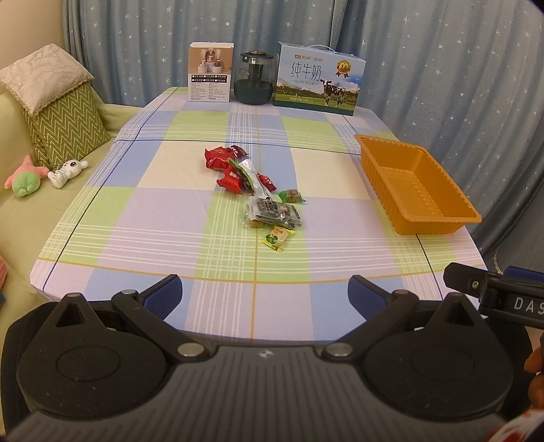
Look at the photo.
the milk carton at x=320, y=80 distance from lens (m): 0.645
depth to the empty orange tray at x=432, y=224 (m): 0.351
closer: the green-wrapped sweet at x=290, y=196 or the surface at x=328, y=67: green-wrapped sweet at x=290, y=196
